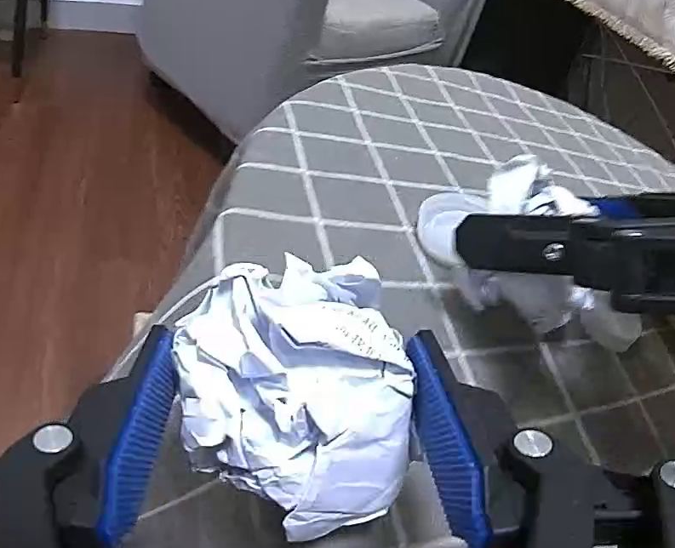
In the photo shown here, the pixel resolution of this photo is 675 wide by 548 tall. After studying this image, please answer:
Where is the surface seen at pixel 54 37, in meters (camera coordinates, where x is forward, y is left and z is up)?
(1.286, 0.850, 0.695)

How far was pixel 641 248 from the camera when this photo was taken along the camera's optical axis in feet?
0.359

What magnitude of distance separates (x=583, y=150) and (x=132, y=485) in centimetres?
38.6

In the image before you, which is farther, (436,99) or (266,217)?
(436,99)

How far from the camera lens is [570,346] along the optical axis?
0.666 ft

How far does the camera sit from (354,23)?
93.2 centimetres

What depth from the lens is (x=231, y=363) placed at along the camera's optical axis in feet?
0.331

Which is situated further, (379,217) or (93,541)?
(379,217)

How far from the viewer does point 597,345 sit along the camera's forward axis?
208 millimetres

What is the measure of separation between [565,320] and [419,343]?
86 millimetres

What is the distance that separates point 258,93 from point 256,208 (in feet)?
2.493

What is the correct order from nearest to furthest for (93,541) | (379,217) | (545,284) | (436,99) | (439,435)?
(93,541) < (439,435) < (545,284) < (379,217) < (436,99)

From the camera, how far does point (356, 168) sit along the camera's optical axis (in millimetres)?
245

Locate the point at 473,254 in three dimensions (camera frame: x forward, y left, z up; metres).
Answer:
(0.171, -0.046, 0.006)

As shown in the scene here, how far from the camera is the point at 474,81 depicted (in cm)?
38.7

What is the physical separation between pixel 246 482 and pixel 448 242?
152 mm

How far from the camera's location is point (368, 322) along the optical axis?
0.377ft
